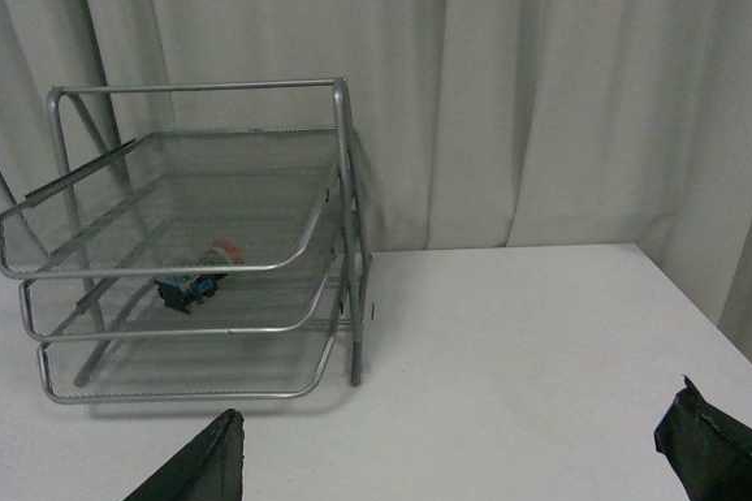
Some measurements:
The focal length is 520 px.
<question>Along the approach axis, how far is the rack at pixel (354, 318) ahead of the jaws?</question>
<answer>14.3in</answer>
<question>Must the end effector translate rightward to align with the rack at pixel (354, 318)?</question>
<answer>nope</answer>
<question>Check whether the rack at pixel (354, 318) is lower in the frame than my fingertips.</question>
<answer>nope</answer>
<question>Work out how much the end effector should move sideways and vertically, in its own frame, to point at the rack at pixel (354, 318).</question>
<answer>left 1.9in, down 8.3in</answer>
